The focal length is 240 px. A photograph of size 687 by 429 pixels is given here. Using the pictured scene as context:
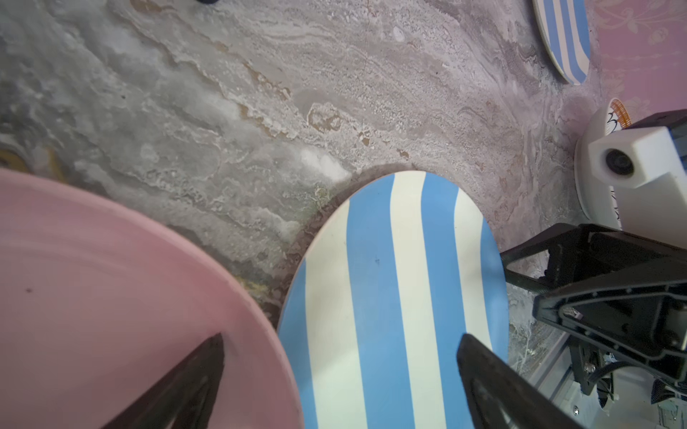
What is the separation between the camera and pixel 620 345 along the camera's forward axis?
0.150 m

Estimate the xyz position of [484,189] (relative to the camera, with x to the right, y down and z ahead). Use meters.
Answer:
(0.132, -0.018, 0.221)

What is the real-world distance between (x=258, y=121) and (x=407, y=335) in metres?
0.146

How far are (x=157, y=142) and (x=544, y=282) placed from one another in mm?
296

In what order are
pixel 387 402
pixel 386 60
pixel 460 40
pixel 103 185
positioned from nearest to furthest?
pixel 103 185, pixel 387 402, pixel 386 60, pixel 460 40

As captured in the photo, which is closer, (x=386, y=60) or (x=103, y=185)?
(x=103, y=185)

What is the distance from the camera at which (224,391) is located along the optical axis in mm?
95

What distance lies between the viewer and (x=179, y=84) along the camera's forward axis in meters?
0.102

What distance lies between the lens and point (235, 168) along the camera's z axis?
0.112m

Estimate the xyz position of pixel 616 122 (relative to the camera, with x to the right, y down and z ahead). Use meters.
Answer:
(0.438, -0.131, 0.381)

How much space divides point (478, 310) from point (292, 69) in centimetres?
20.8

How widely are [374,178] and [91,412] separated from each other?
0.153 meters

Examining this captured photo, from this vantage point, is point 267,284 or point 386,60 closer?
point 267,284

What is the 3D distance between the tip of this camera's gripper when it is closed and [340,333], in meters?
0.033

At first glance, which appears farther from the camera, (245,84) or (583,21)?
(583,21)

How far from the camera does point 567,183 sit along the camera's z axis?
13.00 inches

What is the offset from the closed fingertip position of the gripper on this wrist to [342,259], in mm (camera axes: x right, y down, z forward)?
(1, -26, 36)

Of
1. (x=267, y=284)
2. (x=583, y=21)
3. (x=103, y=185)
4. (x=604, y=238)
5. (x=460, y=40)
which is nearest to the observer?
(x=103, y=185)

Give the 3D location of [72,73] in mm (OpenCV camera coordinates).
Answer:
(-95, -46, 85)

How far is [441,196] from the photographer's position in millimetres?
173

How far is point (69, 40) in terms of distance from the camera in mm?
85

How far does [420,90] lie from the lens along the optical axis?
0.601ft

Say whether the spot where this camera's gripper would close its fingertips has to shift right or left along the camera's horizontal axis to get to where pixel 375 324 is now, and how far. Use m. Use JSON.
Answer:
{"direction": "right", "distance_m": 0.020}

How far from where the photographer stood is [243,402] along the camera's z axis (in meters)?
0.095

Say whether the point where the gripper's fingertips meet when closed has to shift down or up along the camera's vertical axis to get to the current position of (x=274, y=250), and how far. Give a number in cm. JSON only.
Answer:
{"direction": "up", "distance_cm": 3.2}
